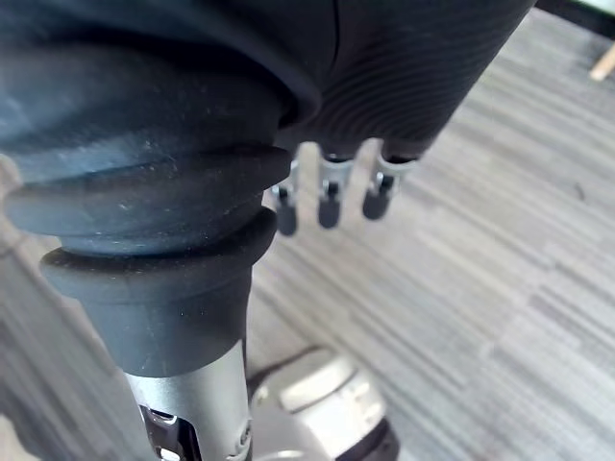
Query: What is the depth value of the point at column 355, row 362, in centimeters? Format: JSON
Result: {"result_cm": 53.4}
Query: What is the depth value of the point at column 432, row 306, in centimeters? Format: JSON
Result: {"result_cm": 55.1}
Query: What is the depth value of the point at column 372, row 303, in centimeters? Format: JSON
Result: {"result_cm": 56.2}
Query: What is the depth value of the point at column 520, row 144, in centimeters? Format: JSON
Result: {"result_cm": 63.1}
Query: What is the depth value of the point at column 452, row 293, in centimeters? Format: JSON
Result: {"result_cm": 55.5}
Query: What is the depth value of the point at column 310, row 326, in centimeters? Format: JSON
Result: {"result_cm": 55.9}
